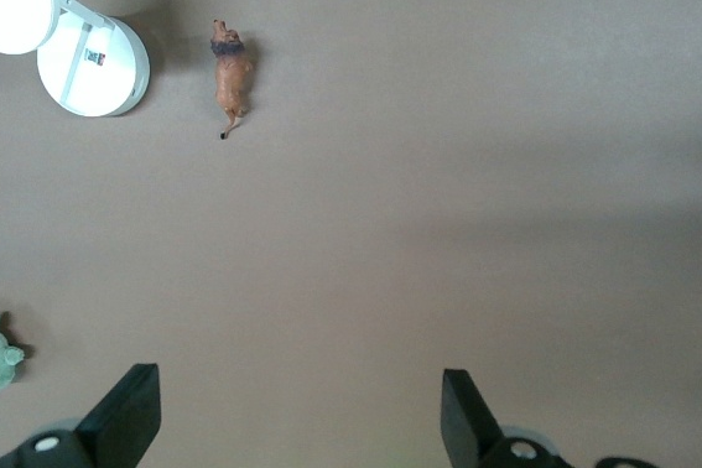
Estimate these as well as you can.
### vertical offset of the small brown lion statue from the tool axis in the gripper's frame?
Up 19.1 centimetres

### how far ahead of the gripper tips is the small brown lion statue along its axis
37.1 centimetres

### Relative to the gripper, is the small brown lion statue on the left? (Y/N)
Y

